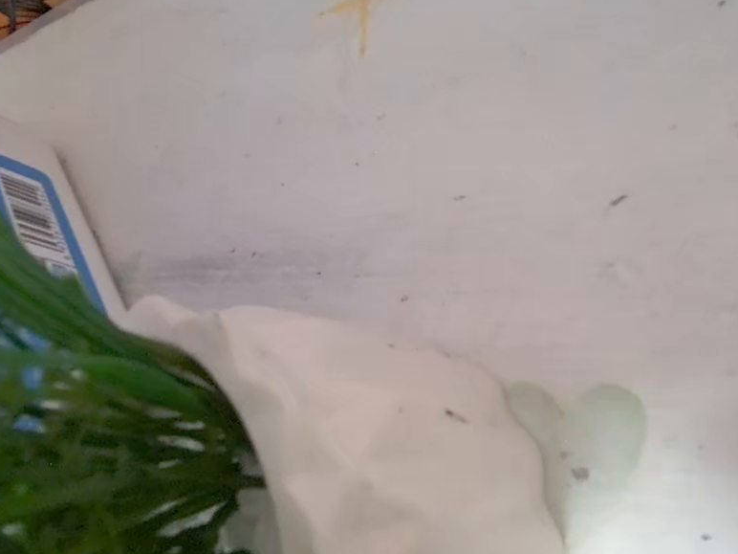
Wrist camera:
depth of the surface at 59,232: 10.2 inches.
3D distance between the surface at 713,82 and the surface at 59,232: 9.2 inches.
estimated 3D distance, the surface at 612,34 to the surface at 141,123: 7.7 inches.
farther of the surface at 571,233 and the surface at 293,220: The surface at 293,220.
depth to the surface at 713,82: 5.8 inches.
